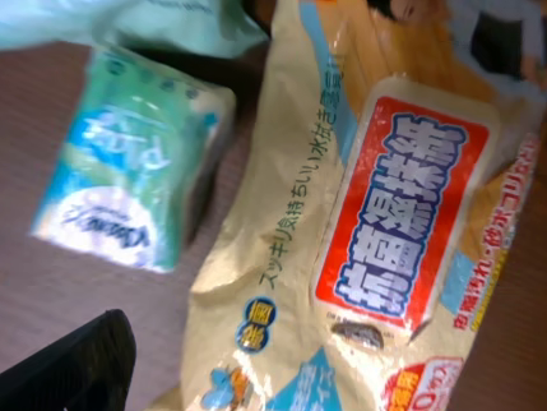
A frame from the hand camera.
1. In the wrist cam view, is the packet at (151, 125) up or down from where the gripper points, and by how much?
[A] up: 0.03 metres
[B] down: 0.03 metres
A
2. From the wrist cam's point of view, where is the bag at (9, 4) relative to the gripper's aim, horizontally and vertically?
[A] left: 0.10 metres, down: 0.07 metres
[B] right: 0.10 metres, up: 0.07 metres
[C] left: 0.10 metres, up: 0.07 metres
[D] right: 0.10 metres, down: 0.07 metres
C
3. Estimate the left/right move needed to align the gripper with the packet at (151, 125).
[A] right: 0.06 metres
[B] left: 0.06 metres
B
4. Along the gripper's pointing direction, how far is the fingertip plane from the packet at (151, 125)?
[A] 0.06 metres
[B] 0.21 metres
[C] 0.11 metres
A
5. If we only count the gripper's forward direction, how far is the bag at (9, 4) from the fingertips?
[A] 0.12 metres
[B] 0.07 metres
B
